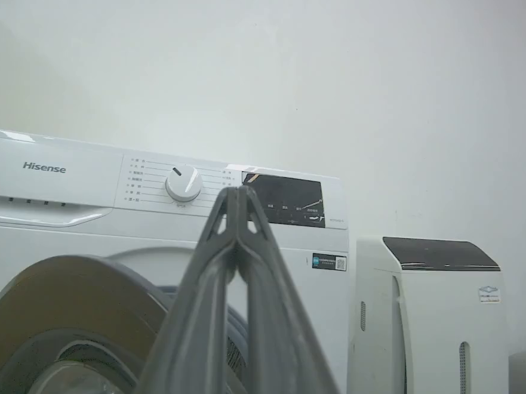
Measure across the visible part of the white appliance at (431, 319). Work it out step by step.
Actual size: about 38.3 cm
Endpoints: (356, 318), (505, 320)
Size in pixels = sqrt((505 - 356)^2 + (320 - 318)^2) = 149 px
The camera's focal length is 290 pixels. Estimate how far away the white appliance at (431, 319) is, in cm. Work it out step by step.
Depth = focal length * actual size / size in pixels = 290 * 38.3 / 149 = 74.5 cm
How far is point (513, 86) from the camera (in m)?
1.133
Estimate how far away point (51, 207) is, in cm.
42.5
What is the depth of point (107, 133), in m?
0.840
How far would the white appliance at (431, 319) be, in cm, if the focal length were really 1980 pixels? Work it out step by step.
Depth = focal length * actual size / size in pixels = 1980 * 38.3 / 149 = 509.0 cm
